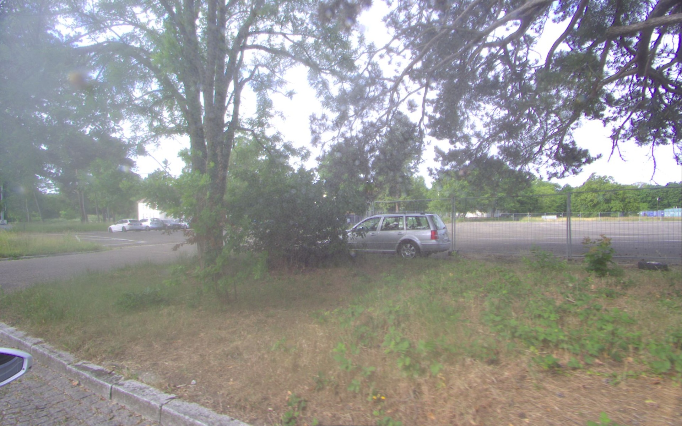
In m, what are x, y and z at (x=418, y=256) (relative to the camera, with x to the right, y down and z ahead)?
(2.25, 1.04, 10.16)

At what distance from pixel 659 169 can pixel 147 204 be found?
12518 millimetres

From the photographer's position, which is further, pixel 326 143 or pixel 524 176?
pixel 524 176

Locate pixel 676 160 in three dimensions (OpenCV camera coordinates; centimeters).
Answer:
(962, -162, 1001)

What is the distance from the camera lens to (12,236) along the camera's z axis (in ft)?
51.0

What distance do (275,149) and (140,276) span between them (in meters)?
5.21

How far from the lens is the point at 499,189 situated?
11021 mm

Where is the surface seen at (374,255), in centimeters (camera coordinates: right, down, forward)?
(96, 101, 1020)

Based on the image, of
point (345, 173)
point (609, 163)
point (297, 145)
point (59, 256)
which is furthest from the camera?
point (59, 256)

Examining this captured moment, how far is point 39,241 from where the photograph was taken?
1591 cm

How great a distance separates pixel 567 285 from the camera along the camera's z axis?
5438mm

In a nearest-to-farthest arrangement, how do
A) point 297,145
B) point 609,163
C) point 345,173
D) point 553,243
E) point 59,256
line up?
point 345,173
point 609,163
point 297,145
point 59,256
point 553,243

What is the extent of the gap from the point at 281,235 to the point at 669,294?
7080 mm

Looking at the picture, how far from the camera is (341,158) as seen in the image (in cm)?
858

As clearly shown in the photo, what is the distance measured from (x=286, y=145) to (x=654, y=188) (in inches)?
387

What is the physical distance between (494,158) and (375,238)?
488cm

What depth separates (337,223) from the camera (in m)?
8.46

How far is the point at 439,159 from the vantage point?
13.8 meters

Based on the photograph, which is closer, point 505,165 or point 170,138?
point 170,138

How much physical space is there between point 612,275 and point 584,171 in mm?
5563

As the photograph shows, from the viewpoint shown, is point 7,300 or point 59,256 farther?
point 59,256

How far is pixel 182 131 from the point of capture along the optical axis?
567 cm

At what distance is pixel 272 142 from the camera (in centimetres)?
1030
